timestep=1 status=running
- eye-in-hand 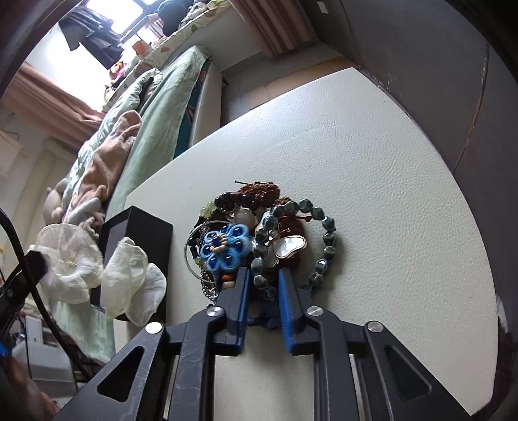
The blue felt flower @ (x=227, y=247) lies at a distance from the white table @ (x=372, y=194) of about 0.106m.
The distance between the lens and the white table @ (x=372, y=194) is 0.122m.
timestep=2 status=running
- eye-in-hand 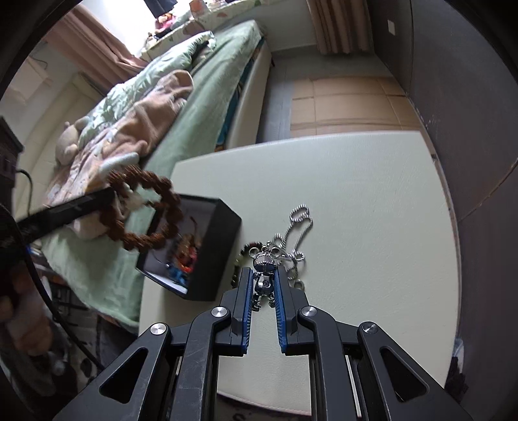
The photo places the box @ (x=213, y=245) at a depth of 0.217m.
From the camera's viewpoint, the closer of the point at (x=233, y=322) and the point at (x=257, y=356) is the point at (x=233, y=322).
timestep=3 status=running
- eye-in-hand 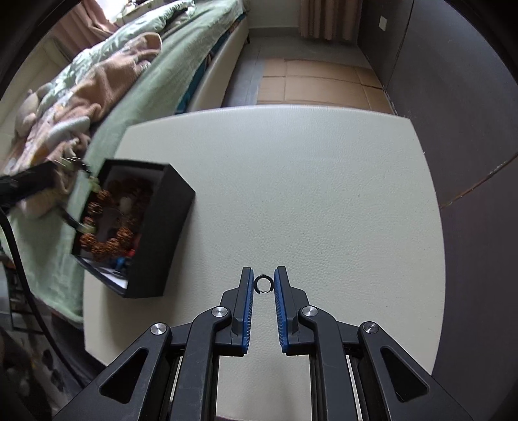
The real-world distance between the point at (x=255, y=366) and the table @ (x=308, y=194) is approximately 0.172m.
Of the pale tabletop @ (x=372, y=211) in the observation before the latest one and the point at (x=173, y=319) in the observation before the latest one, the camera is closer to the pale tabletop @ (x=372, y=211) in the observation before the latest one.
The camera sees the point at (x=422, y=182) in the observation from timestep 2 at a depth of 0.185m.
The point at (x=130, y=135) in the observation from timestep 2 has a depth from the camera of 0.417m.
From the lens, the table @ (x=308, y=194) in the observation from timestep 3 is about 0.189m away.
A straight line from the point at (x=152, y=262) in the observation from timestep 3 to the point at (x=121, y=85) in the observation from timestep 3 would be 0.439m long.
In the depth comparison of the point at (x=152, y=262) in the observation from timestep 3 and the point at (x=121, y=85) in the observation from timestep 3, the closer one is the point at (x=152, y=262) in the observation from timestep 3.
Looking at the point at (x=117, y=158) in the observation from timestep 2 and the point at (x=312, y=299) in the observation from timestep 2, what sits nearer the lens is the point at (x=312, y=299) in the observation from timestep 2.
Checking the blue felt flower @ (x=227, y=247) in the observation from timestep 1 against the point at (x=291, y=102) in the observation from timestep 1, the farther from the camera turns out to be the point at (x=291, y=102) in the observation from timestep 1.
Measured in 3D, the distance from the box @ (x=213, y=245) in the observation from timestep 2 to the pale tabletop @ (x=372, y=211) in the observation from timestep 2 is 0.185m.
